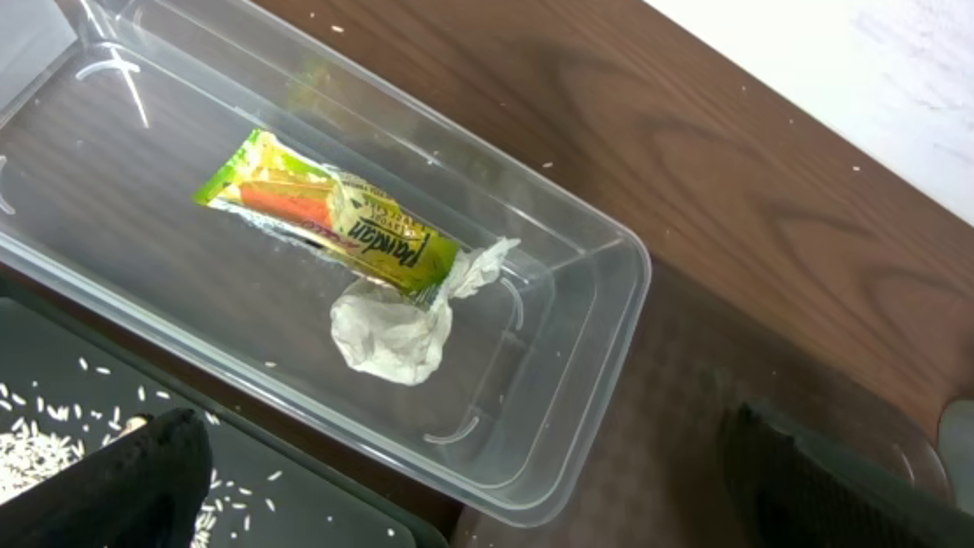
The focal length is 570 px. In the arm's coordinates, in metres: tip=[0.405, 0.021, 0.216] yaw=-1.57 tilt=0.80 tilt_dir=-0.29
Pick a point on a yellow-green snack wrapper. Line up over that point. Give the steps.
Yellow-green snack wrapper: pixel (325, 208)
Going straight down, the gripper lands at: (340, 420)
Gap right in the picture: about -0.016 m
Gap up in the picture: about 0.106 m
Picture right, in the arm's axes = (cos(yaw), sin(yaw)) = (cos(-1.57), sin(-1.57)) = (0.001, -1.000)
Picture up, in the arm's axes = (-sin(yaw), cos(yaw)) = (1.000, 0.001)
Move = gap right * picture right + gap up * picture up = -0.016 * (0.001, -1.000) + 0.106 * (1.000, 0.001) = (0.106, 0.016) m
Goal = tip + move = (0.405, 0.021) + (0.106, 0.016) = (0.511, 0.037) m
Distance to move = sqrt(0.106^2 + 0.016^2) = 0.107 m
Lined up before the move (within 0.02 m)? 0.107 >= 0.02, so no
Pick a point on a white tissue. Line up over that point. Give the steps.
White tissue: pixel (392, 336)
Going straight down, the gripper lands at: (340, 420)
Gap right in the picture: about 0.021 m
Gap up in the picture: about 0.041 m
Picture right, in the arm's axes = (cos(yaw), sin(yaw)) = (cos(-1.57), sin(-1.57)) = (0.001, -1.000)
Picture up, in the arm's axes = (-sin(yaw), cos(yaw)) = (1.000, 0.001)
Move = gap right * picture right + gap up * picture up = 0.021 * (0.001, -1.000) + 0.041 * (1.000, 0.001) = (0.041, -0.021) m
Goal = tip + move = (0.405, 0.021) + (0.041, -0.021) = (0.446, 0.000) m
Distance to move = sqrt(0.041^2 + (-0.021)^2) = 0.046 m
Lined up before the move (within 0.02 m)? 0.046 >= 0.02, so no
